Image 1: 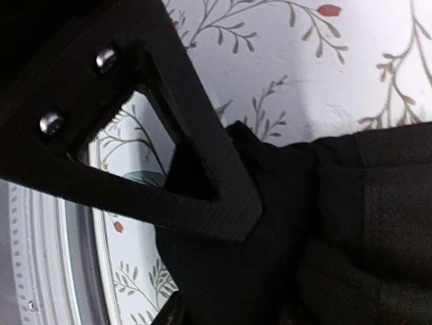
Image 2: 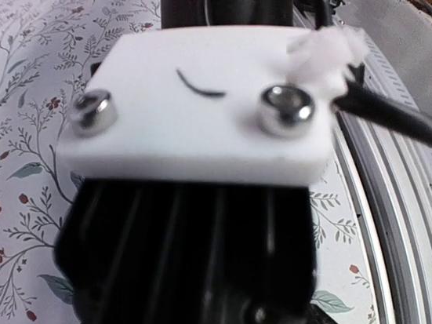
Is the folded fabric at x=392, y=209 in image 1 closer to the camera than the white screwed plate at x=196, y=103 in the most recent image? no
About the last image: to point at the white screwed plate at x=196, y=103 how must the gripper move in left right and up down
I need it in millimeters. left: 2 mm, then up: 82 mm
